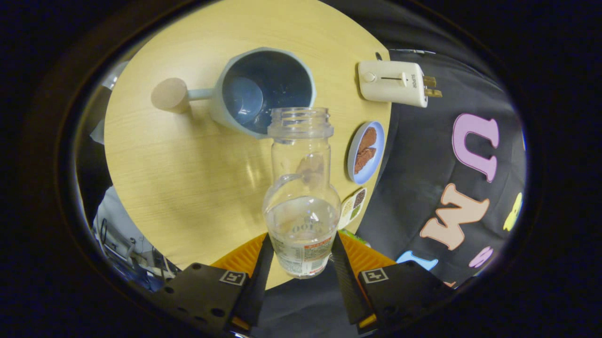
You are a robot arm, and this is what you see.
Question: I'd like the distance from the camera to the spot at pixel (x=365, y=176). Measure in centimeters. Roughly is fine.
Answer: 49 cm.

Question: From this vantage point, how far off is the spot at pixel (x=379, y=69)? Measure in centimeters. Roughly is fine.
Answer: 25 cm.

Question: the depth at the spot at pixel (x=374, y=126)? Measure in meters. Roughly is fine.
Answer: 0.41 m.

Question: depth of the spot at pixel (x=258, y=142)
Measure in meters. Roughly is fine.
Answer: 0.24 m.

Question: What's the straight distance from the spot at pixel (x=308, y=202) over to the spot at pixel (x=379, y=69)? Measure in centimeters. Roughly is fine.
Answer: 39 cm.

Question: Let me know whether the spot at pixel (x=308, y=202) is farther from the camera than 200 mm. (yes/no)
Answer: No.

